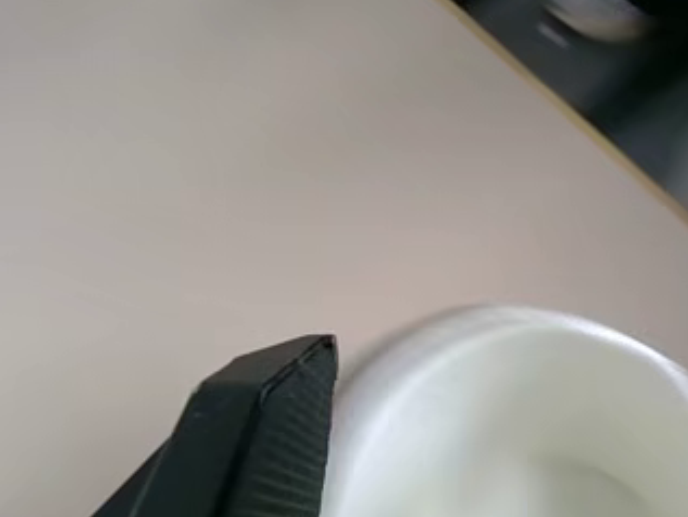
What's the additional depth of point (645, 179) compared with point (283, 357)?
1) 212 mm 2) 387 mm 3) 707 mm 4) 116 mm

1

Tell me how much more distant point (552, 107) is than point (170, 496).
1) 137 mm 2) 254 mm

2

Next, the distance between point (552, 107) and point (645, 179).
1) 47 mm 2) 66 mm 3) 24 mm 4) 33 mm

1

